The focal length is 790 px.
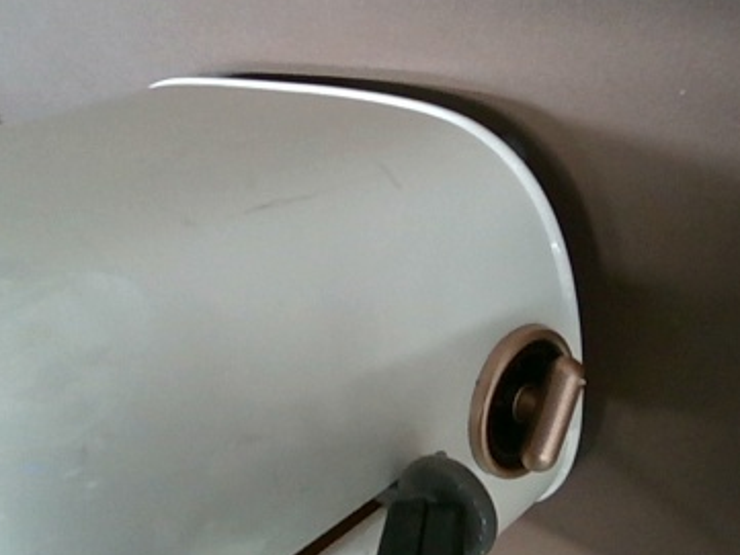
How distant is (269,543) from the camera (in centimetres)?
15.3

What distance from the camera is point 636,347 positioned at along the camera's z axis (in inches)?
8.65

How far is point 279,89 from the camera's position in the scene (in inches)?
10.59

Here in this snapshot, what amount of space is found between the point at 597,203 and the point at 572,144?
18 mm

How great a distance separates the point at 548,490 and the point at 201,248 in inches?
5.25

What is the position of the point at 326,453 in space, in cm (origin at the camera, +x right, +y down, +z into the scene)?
(-0.8, 3.5, 16.1)

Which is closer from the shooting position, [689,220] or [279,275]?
[279,275]

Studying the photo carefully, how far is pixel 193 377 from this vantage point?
147 mm

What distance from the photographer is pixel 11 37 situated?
1.565ft

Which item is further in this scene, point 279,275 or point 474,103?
point 474,103

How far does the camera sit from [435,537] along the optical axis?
13.7 centimetres

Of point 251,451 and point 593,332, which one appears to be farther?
point 593,332

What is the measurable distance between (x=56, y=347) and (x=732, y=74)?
0.492ft

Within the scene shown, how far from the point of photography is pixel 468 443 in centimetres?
19.0

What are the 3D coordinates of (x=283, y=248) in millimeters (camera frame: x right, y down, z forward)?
(-17, -6, 169)

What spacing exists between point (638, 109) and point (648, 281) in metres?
0.048

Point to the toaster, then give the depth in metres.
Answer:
(187, 338), 0.150 metres

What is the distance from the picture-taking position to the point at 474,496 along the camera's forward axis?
0.156 metres

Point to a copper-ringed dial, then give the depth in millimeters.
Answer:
(527, 402), 197 millimeters

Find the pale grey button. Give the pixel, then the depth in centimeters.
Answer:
(451, 494), 15.7 centimeters
